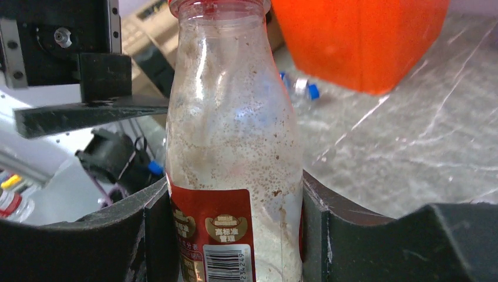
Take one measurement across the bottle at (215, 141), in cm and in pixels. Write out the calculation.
Actual span ≈ 5.5 cm
Edges: (166, 141), (299, 141)
Span in the image = 299 - 166 = 133 px
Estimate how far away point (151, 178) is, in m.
0.54
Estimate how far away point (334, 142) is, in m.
0.45
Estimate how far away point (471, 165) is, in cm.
35.2
